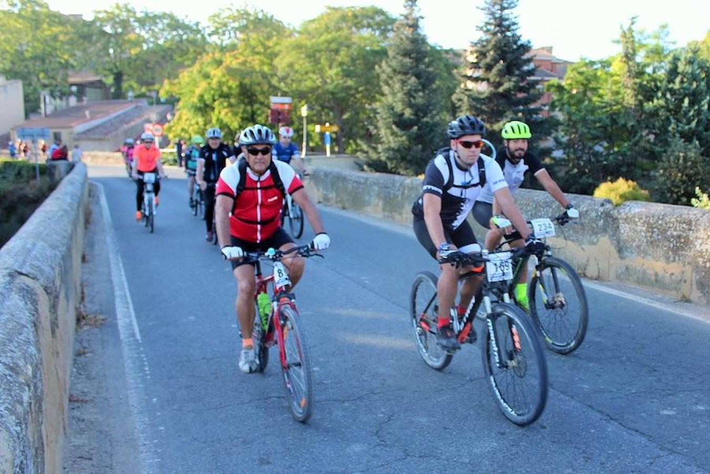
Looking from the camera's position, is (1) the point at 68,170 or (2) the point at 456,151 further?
(1) the point at 68,170

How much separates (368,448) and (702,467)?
1820 mm

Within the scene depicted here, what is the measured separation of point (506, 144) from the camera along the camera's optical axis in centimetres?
677

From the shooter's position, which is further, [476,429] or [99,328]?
[99,328]

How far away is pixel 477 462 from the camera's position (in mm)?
4098

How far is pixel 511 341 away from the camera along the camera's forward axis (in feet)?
15.0

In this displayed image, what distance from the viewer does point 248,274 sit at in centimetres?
535

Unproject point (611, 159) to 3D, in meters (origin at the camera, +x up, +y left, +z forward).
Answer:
(2.69, -8.90, 25.41)

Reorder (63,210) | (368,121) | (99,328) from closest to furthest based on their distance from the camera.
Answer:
1. (99,328)
2. (63,210)
3. (368,121)

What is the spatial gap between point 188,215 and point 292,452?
13864mm

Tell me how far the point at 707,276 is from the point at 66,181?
1435cm

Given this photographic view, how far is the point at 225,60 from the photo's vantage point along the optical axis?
49.8m

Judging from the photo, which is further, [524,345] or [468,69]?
[468,69]

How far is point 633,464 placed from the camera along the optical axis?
3986mm

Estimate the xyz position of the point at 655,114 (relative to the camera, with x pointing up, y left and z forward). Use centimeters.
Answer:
(416, -1020, 2492)

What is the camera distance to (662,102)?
78.6 ft

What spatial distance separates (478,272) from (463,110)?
25.8m

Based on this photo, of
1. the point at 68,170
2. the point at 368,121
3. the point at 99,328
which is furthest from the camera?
the point at 368,121

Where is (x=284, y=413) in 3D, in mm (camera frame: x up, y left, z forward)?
(-1193, 476, 4973)

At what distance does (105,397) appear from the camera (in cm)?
536

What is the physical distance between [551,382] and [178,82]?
5550 centimetres

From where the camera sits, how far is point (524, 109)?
29.7 m

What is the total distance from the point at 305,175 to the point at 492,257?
940cm
